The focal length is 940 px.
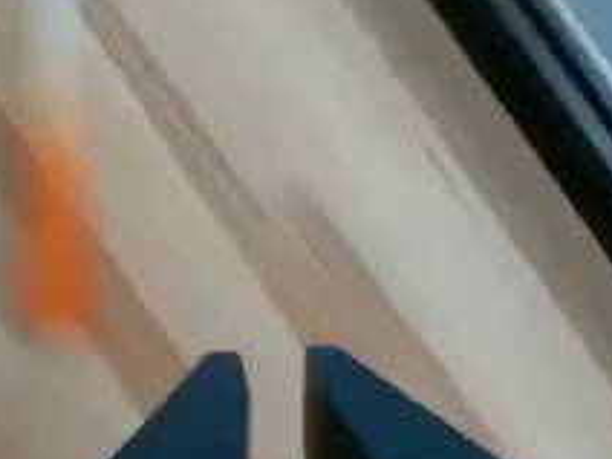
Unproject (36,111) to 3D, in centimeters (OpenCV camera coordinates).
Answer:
(-6.7, -2.9, 22.4)

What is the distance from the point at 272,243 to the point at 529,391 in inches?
3.18

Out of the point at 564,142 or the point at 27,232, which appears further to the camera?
the point at 564,142

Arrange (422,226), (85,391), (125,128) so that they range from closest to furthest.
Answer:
(85,391) → (125,128) → (422,226)

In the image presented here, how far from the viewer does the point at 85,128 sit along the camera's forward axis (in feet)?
0.75

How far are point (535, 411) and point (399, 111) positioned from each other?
0.09 meters

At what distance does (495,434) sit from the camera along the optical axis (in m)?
0.25

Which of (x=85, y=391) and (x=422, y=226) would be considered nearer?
(x=85, y=391)

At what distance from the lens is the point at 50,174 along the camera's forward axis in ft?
0.72

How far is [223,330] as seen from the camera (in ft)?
0.75

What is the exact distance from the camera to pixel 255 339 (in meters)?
0.23

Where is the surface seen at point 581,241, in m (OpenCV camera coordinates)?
(0.078, 0.003, 0.282)

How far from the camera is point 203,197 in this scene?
0.24 meters

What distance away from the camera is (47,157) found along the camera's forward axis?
0.720 ft

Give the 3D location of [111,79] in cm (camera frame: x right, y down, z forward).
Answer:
(-5.0, -3.8, 23.4)

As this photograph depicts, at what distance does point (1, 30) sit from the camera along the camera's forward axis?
22.5 centimetres

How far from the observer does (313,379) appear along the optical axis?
3.77 inches

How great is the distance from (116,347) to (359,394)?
13.4 cm

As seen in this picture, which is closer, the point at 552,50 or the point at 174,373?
the point at 174,373

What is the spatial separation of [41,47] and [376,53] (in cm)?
9.5

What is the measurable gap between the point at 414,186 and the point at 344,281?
0.119 ft

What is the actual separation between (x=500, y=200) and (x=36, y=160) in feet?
0.43

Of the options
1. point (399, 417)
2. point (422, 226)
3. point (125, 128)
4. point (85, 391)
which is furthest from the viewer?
point (422, 226)
